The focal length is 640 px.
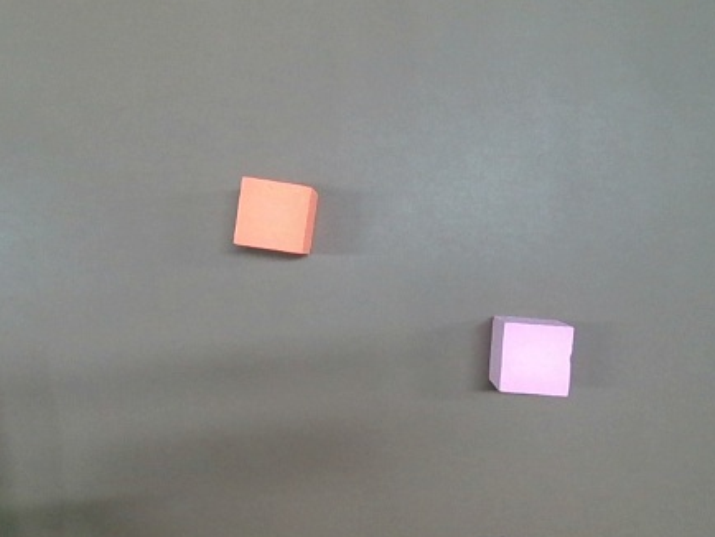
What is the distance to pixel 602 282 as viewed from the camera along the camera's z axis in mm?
608

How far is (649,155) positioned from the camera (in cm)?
60.5

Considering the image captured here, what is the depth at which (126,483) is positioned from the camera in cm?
62.9

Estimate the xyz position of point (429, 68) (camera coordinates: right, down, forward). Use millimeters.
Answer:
(66, -185, 611)

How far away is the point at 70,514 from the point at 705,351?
0.652 m

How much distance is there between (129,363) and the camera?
0.626 meters

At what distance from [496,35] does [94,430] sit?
1.799ft

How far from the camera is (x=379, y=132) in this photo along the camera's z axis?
0.613m

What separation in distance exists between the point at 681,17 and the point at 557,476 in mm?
440

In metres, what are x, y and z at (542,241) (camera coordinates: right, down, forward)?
(0.174, -0.025, 0.610)

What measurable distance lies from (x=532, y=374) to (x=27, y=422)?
1.647 ft

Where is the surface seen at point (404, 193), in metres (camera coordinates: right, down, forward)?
(0.044, -0.070, 0.613)

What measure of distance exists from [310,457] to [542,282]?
282mm

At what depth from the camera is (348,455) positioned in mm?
620

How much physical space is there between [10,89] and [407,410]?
501 mm

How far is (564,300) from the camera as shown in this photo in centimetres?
61.0

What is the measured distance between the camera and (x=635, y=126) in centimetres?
60.5

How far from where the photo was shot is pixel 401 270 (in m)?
0.615
